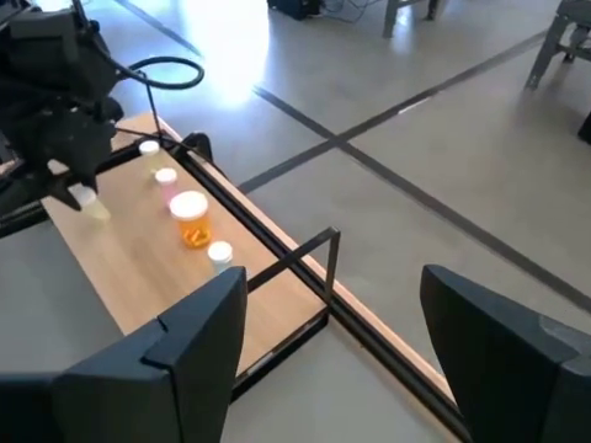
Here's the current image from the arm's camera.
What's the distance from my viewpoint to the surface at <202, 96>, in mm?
I'd say 2525 mm.
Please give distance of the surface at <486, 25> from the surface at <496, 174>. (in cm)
About 202.3 cm.
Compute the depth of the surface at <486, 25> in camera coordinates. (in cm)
Roughly 330.8 cm.
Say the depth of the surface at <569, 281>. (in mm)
Depth: 1541 mm.
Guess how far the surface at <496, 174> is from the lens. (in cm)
It's roughly 199.9 cm from the lens.
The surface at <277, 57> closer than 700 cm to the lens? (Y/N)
Y
